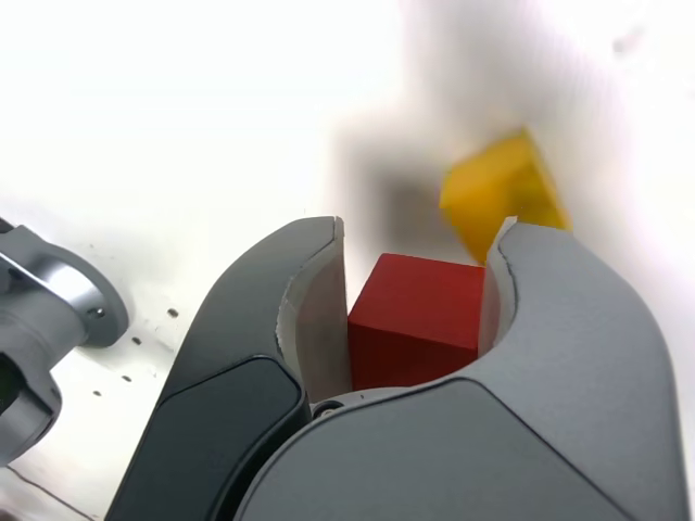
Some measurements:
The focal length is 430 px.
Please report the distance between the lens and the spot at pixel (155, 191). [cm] 26.8 centimeters
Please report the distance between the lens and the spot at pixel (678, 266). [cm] 20.6 centimeters
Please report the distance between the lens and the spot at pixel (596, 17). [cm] 16.0 centimeters
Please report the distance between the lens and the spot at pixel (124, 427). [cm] 48.0 centimeters
